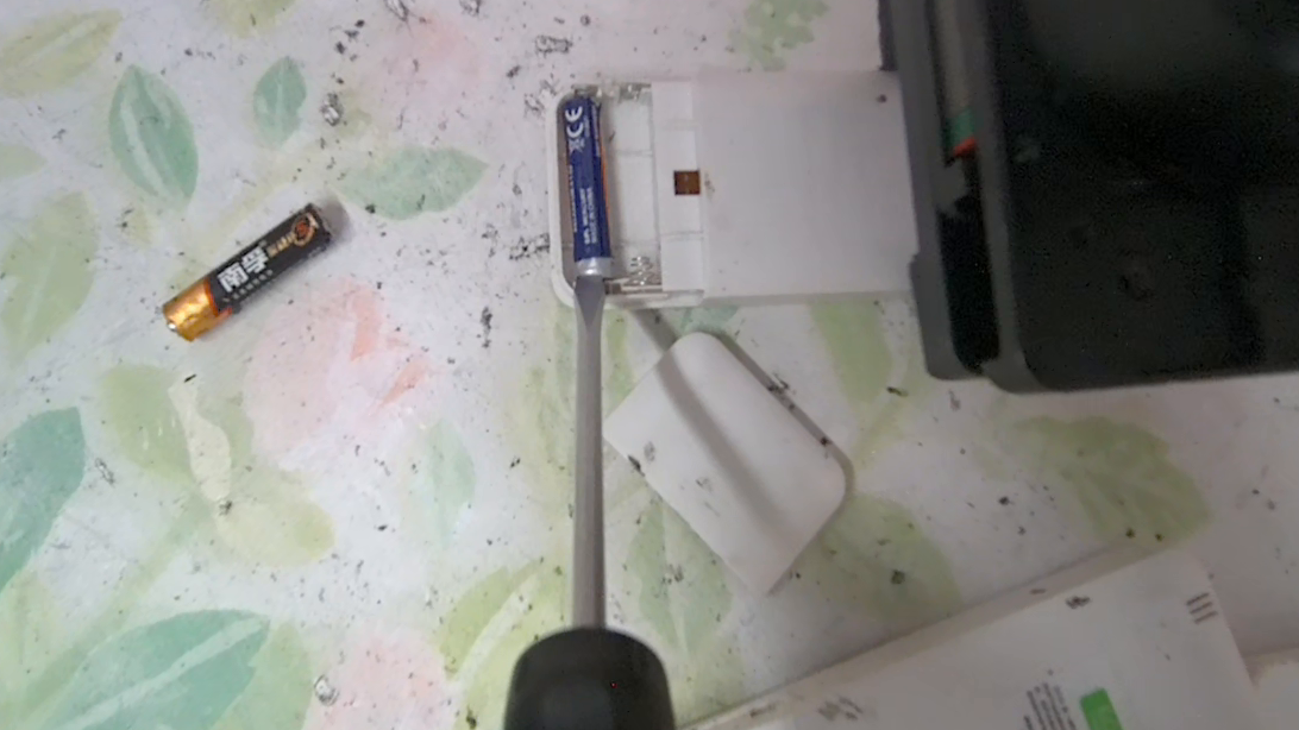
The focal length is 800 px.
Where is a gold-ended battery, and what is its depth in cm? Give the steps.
Pixel: (299, 237)
Edges: (172, 327), (324, 219)
Apparent size = sqrt((324 - 172)^2 + (327 - 219)^2) = 186 px
True size ≈ 4.2 cm
Depth = focal length * true size / apparent size = 800 * 4.2 / 186 = 18.1 cm
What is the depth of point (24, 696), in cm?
18.2
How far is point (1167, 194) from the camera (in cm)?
10.8
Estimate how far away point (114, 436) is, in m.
0.192
